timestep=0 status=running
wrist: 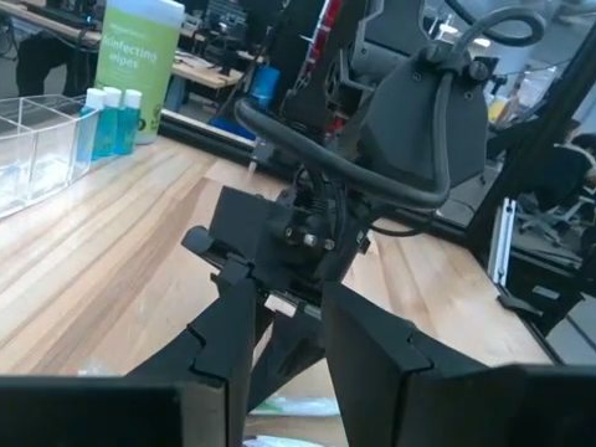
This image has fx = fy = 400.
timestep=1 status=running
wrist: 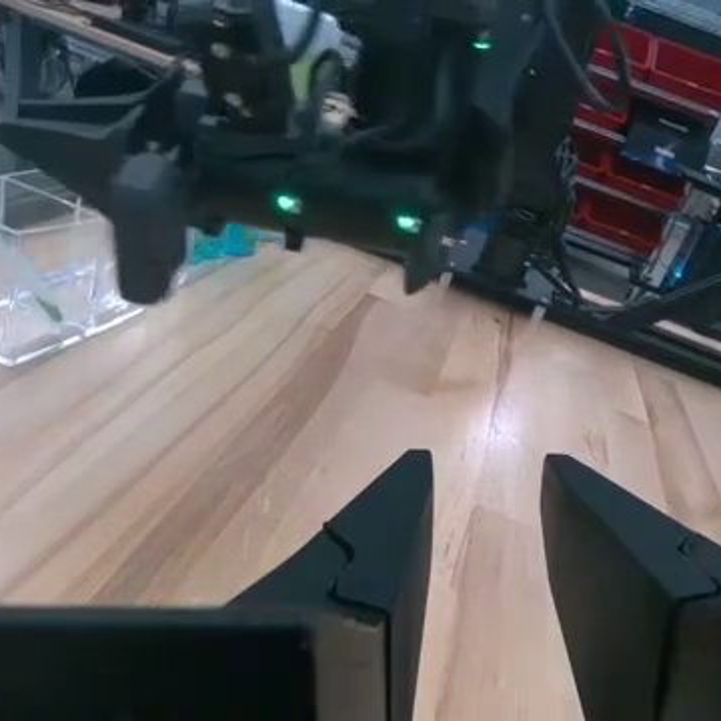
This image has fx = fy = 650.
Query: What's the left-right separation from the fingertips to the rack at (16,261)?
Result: Left by 23.2 cm
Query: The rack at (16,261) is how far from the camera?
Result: 35.0 cm
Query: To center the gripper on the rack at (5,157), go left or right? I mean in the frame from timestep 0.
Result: Left
